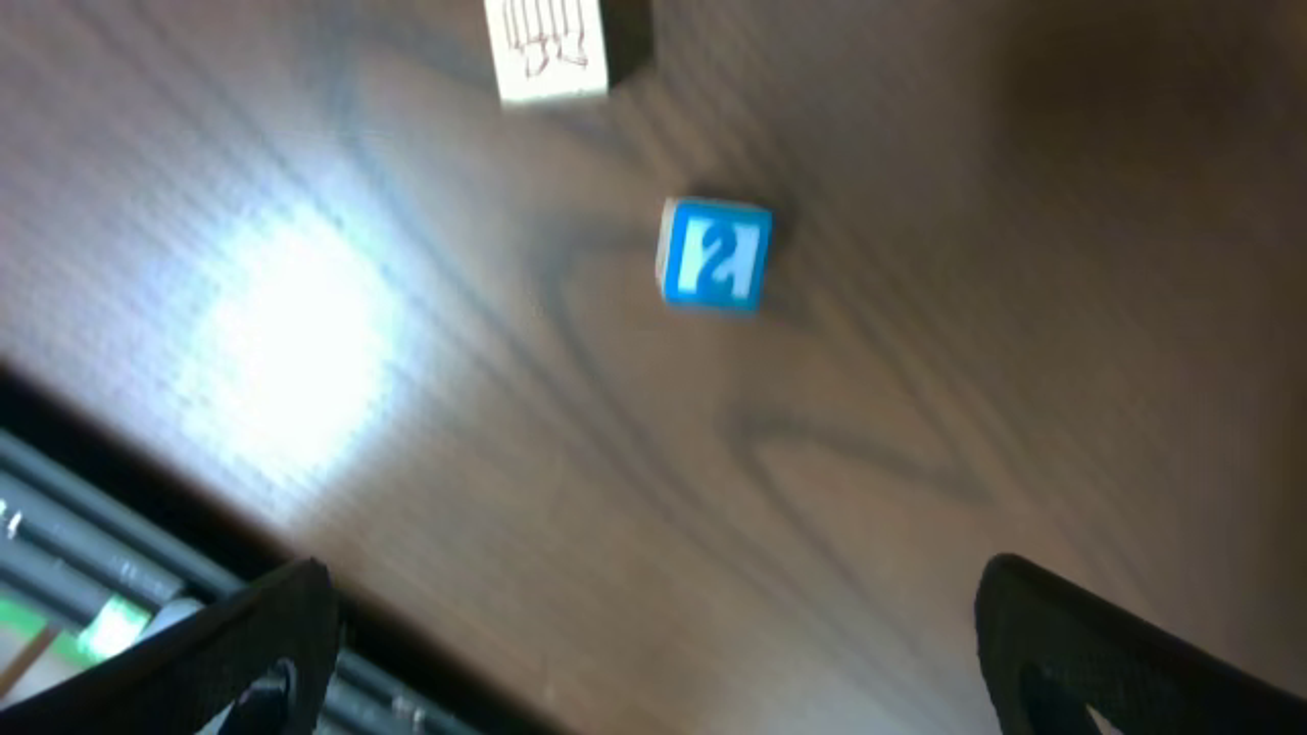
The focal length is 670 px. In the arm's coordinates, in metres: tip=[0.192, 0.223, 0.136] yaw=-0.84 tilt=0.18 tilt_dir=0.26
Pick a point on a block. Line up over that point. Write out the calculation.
Block: pixel (715, 243)
Spot straight below the gripper: (615, 350)
Offset right in the picture ≈ 0.029 m
Offset up in the picture ≈ 0.041 m
Picture right, in the arm's axes = (cos(yaw), sin(yaw)) = (cos(-0.84), sin(-0.84)) = (0.667, -0.745)
Picture up, in the arm's axes = (-sin(yaw), cos(yaw)) = (0.745, 0.667)
Move = offset right * picture right + offset up * picture up = 0.029 * (0.667, -0.745) + 0.041 * (0.745, 0.667) = (0.050, 0.006) m
New position = tip + move = (0.192, 0.223) + (0.050, 0.006) = (0.242, 0.229) m
Distance to move = sqrt(0.050^2 + 0.006^2) = 0.050 m
Lined up to begin with (within 0.02 m)? 0.050 >= 0.02, so no
